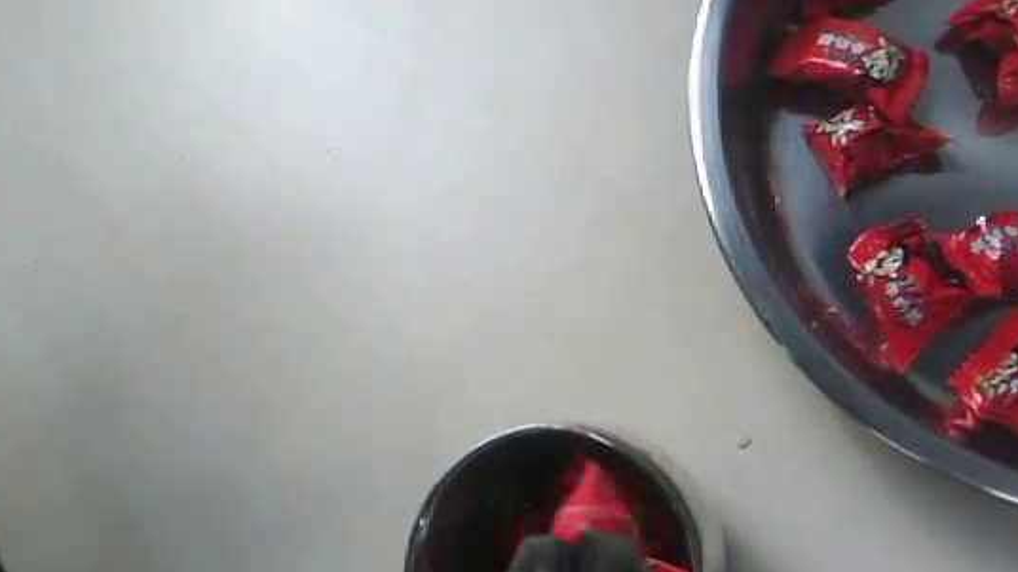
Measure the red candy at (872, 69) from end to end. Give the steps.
Real span ~ 4.3 cm
Edges: (788, 38), (924, 88)
Apparent span = sqrt((924 - 788)**2 + (88 - 38)**2) = 145 px
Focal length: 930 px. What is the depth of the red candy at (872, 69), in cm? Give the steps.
Distance from the camera = focal length * real span / apparent span = 930 * 4.3 / 145 = 27.6 cm
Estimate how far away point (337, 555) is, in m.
0.30
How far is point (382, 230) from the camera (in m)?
0.32
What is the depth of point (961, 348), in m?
0.27
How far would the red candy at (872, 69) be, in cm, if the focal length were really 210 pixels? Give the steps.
Distance from the camera = focal length * real span / apparent span = 210 * 4.3 / 145 = 6.2 cm
